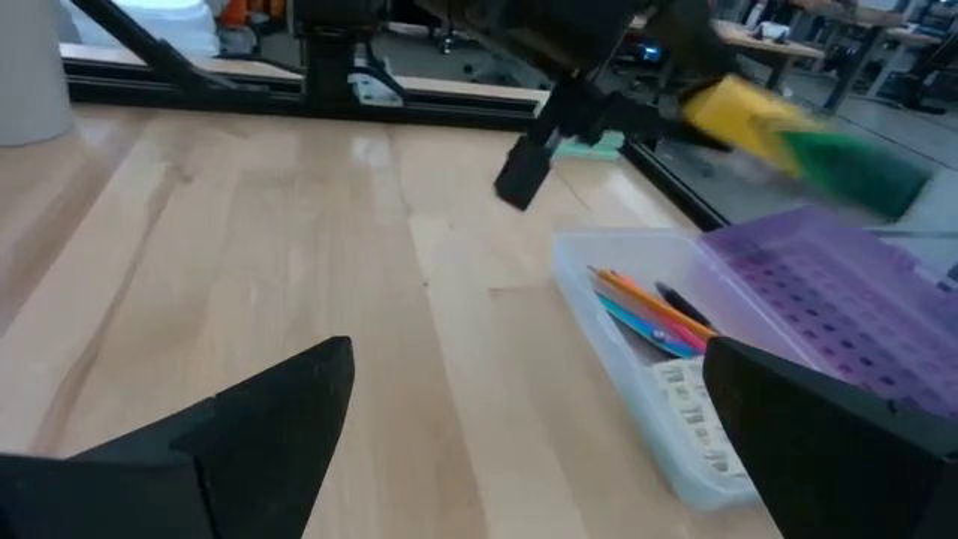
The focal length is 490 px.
Find: distance between gripper tips and the orange pencil located at <656, 306>. Tell me briefly.
=> 27.3 cm away.
